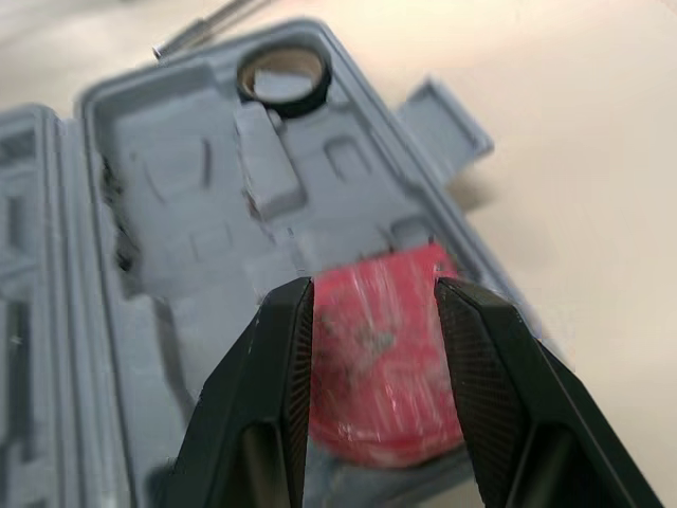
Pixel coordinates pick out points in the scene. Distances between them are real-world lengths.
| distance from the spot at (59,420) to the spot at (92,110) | 5 inches |
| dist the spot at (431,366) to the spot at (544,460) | 2 inches |
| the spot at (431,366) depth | 4 inches |
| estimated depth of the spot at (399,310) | 4 inches |
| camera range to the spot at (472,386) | 3 inches |
